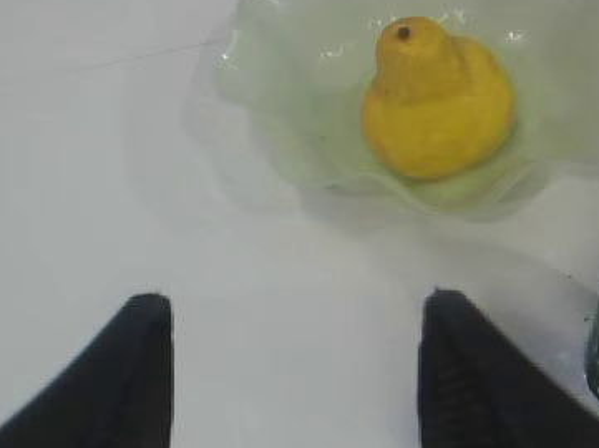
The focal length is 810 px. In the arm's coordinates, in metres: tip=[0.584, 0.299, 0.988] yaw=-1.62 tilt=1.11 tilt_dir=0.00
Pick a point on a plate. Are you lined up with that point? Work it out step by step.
Plate: pixel (297, 14)
Where the gripper would land, going straight down: below the image
Error right in the image ≈ -0.013 m
Error up in the image ≈ 0.307 m
Image right, in the arm's axes = (cos(yaw), sin(yaw)) = (cos(-1.62), sin(-1.62)) = (-0.049, -0.999)
Image up, in the arm's axes = (-sin(yaw), cos(yaw)) = (0.999, -0.049)
Move = error right × image right + error up × image up = -0.013 × (-0.049, -0.999) + 0.307 × (0.999, -0.049) = (0.307, -0.002) m
Goal = tip + move = (0.584, 0.299) + (0.307, -0.002) = (0.891, 0.297) m
Distance to move = √(0.307² + (-0.002)²) = 0.307 m
Lined up (within 0.02 m)? 0.307 ≥ 0.02, so no
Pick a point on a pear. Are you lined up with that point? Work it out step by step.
Pear: pixel (438, 102)
Where the gripper would land, going straight down: below the image
Error right in the image ≈ 0.053 m
Error up in the image ≈ 0.207 m
Image right, in the arm's axes = (cos(yaw), sin(yaw)) = (cos(-1.62), sin(-1.62)) = (-0.049, -0.999)
Image up, in the arm's axes = (-sin(yaw), cos(yaw)) = (0.999, -0.049)
Move = error right × image right + error up × image up = 0.053 × (-0.049, -0.999) + 0.207 × (0.999, -0.049) = (0.204, -0.063) m
Goal = tip + move = (0.584, 0.299) + (0.204, -0.063) = (0.788, 0.236) m
Distance to move = √(0.204² + (-0.063)²) = 0.214 m
Lined up (within 0.02 m)? 0.214 ≥ 0.02, so no
